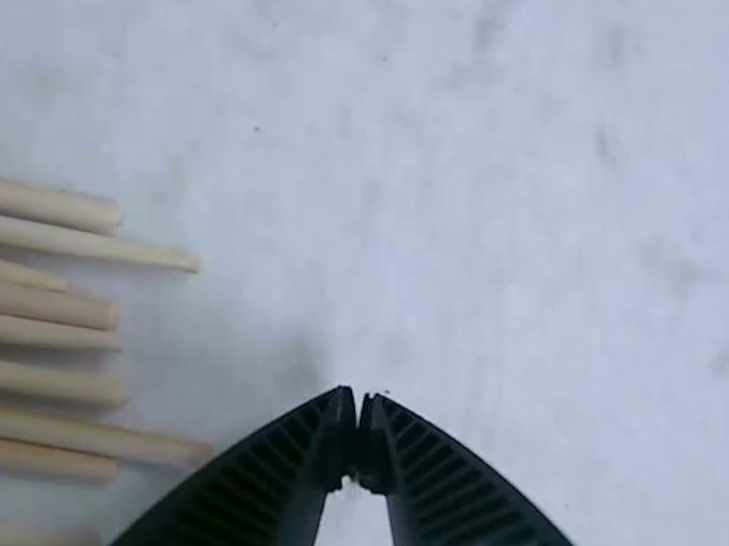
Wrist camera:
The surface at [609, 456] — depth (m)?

Around 0.164 metres

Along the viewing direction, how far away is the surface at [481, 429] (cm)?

Around 15.7 centimetres

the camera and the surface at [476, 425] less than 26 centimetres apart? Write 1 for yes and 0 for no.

1

